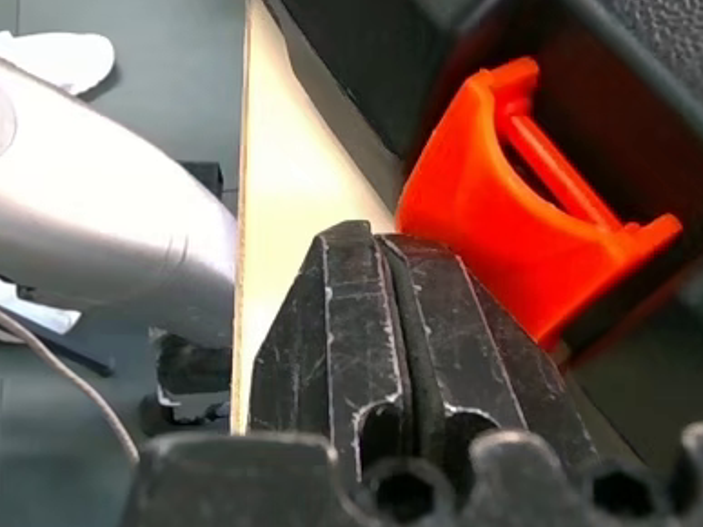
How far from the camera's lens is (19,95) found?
317mm

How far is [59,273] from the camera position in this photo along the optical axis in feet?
1.136

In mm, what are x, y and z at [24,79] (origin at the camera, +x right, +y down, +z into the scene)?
(-152, -86, 325)

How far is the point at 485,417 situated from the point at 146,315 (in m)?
0.383

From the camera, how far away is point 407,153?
0.100 metres

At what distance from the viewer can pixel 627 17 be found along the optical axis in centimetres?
8.0

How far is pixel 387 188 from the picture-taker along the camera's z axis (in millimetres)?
123

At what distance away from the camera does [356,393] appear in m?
0.063

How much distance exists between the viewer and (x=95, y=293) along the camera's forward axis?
0.372 metres

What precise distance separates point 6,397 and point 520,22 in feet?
3.261

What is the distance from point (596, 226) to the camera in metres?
0.080

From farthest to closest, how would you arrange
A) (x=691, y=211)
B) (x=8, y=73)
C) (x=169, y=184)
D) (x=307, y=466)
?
1. (x=169, y=184)
2. (x=8, y=73)
3. (x=691, y=211)
4. (x=307, y=466)

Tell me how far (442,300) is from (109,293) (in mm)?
330

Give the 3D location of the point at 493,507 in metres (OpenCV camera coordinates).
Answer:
(0.010, 0.018, 0.054)

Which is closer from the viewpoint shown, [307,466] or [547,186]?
[307,466]

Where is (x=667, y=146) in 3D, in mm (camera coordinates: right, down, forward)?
(34, -13, 77)

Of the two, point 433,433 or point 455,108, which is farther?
point 455,108

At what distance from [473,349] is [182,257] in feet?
1.085

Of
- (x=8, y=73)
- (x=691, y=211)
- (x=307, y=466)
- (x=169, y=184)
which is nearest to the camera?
(x=307, y=466)

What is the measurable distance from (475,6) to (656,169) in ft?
0.090

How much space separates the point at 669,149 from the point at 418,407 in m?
0.039

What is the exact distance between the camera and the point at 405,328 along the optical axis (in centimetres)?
7.4
